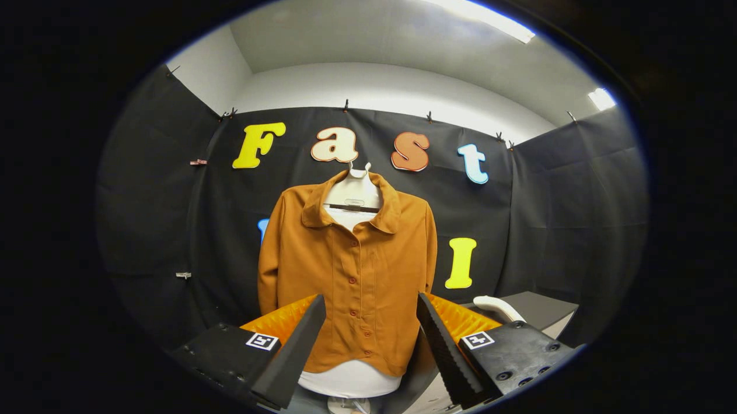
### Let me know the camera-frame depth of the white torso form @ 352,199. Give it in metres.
0.469 m

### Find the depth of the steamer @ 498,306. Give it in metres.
0.388 m

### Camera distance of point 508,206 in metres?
0.987 m

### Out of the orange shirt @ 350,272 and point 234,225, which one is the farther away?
point 234,225

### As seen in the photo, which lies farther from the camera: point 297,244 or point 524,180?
point 524,180

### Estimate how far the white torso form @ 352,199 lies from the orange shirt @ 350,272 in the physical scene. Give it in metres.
0.200 m

